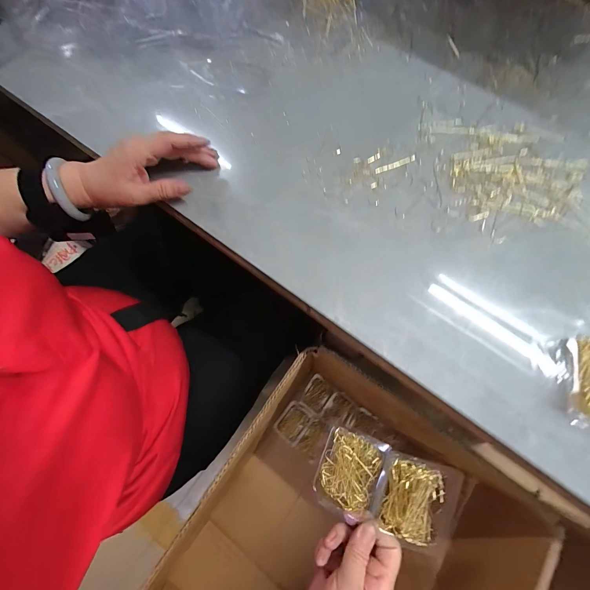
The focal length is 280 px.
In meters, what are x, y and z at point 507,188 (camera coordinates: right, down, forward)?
(0.242, -0.121, 0.319)

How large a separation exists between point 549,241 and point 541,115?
172 mm

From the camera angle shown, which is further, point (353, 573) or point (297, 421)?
point (297, 421)

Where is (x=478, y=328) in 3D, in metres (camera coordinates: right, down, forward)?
(0.186, 0.034, 0.285)

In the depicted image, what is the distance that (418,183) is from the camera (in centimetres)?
32.4

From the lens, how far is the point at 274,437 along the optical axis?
74.3 centimetres

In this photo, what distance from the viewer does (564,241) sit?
0.304 meters

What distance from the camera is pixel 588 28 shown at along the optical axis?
380mm

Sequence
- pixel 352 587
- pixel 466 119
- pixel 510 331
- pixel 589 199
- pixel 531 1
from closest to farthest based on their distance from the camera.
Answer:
1. pixel 352 587
2. pixel 510 331
3. pixel 589 199
4. pixel 466 119
5. pixel 531 1

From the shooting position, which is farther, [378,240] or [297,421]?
[297,421]

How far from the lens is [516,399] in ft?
0.857

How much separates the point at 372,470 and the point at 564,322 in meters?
0.245

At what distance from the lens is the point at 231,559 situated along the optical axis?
679 millimetres

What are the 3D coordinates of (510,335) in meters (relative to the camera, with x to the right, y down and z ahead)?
(0.216, 0.040, 0.281)

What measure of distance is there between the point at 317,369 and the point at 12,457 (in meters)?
0.646

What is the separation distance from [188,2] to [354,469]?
0.700 metres

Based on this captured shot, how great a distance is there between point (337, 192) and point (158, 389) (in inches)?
13.12

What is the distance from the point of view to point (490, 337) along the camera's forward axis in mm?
282

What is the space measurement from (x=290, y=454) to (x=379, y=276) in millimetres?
609

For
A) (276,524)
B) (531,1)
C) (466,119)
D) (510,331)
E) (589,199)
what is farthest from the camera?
(276,524)

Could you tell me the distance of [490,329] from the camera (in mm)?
285

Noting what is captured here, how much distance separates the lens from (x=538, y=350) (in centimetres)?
27.3
